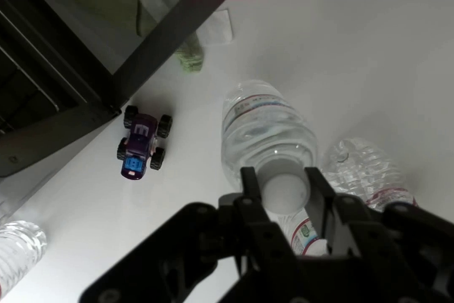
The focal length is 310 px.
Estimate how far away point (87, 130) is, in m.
0.297
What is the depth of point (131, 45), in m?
0.340
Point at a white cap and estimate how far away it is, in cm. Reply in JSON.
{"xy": [283, 182], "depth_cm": 15.6}
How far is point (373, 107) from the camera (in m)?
0.388
